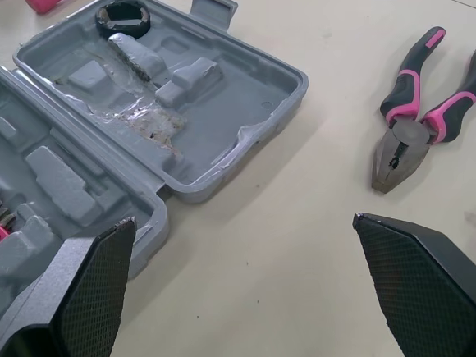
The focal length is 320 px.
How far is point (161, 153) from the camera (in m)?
0.196
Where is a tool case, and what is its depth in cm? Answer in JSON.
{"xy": [77, 140], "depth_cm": 20.3}
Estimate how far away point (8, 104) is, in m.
0.236
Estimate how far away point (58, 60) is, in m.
0.268
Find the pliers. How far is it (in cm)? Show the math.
Position in the image: (402, 149)
Edges: (387, 97), (458, 134)
Apparent size = √((458 - 387)² + (134 - 97)²) = 80 px
Actual size ≈ 4.9 cm
Distance = focal length · actual size / apparent size = 320 · 4.9 / 80 = 19.6 cm
